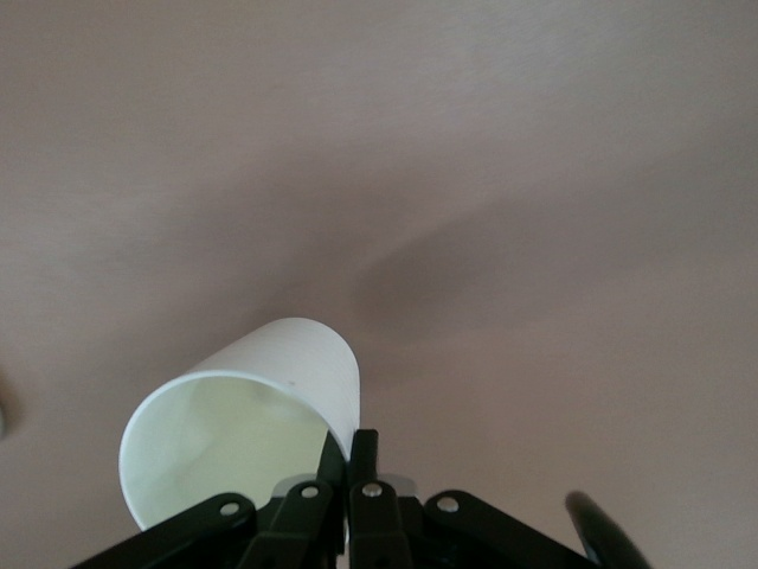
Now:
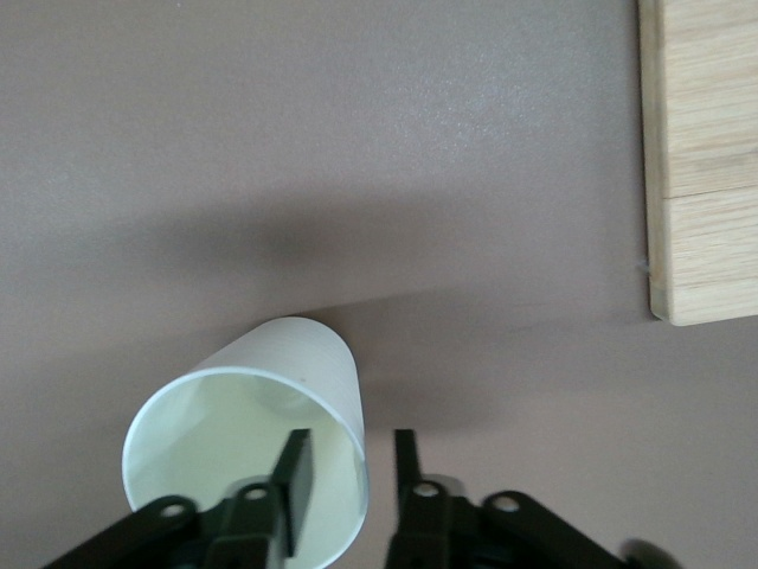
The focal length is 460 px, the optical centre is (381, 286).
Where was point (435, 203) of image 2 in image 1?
[706, 98]
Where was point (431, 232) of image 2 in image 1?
[703, 124]
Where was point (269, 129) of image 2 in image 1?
[565, 66]
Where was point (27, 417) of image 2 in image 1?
[378, 342]
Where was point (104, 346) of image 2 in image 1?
[437, 273]
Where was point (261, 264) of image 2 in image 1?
[562, 180]
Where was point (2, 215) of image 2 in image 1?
[354, 182]
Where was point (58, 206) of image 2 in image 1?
[397, 166]
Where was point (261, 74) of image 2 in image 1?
[556, 21]
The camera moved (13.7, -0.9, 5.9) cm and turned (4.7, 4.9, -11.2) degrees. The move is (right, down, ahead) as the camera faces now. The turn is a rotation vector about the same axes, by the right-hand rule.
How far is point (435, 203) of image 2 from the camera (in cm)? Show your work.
Same point in image 1: (706, 98)
Lens distortion: small
With the camera's turn undone = (706, 98) rotated by (-4.7, -4.9, 11.2) degrees = (668, 207)
Parallax in x = 668 - 435 = 233 px
Pixels from centre = 668 - 381 = 287 px
Depth = (focal length · move right - pixels from centre · move ahead) / parallax = (460 · 13.7 - 287 · 5.9) / 233 = (6302 - 1693.3) / 233 = 4608.7 / 233 = 19.8 cm
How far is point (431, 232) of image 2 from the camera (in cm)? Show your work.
Same point in image 1: (703, 124)
Lens distortion: small
With the camera's turn undone = (703, 124) rotated by (-4.7, -4.9, 11.2) degrees = (662, 229)
Parallax in x = 662 - 431 = 231 px
Pixels from centre = 662 - 381 = 281 px
Depth = (focal length · move right - pixels from centre · move ahead) / parallax = (460 · 13.7 - 281 · 5.9) / 231 = (6302 - 1657.9) / 231 = 4644.1 / 231 = 20.1 cm
